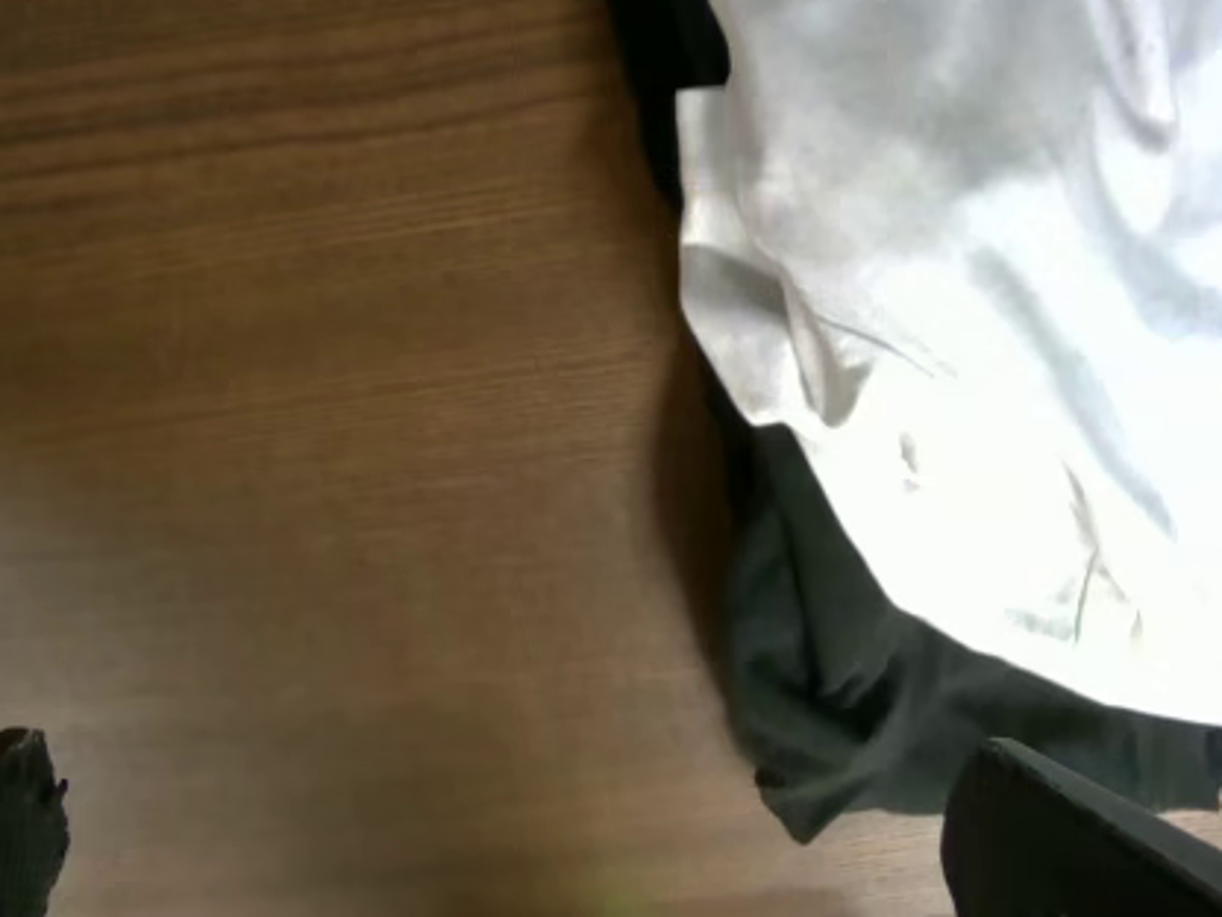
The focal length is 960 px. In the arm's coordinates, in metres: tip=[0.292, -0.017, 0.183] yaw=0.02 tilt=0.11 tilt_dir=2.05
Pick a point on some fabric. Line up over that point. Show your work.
Fabric: pixel (1070, 142)
Spot straight below the gripper: (540, 343)
Gap right in the image ~ 0.108 m
Gap up in the image ~ 0.059 m
Image right, in the arm's axes = (cos(yaw), sin(yaw)) = (cos(0.02), sin(0.02)) = (1.000, 0.020)
Image up, in the arm's axes = (-sin(yaw), cos(yaw)) = (-0.020, 1.000)
Move = gap right * image right + gap up * image up = 0.108 * (1.000, 0.020) + 0.059 * (-0.020, 1.000) = (0.107, 0.061) m
Goal = tip + move = (0.292, -0.017) + (0.107, 0.061) = (0.399, 0.044) m
Distance to move = sqrt(0.107**2 + 0.061**2) = 0.123 m
Lined up before the move (within 0.02 m)? 0.123 >= 0.02, so no
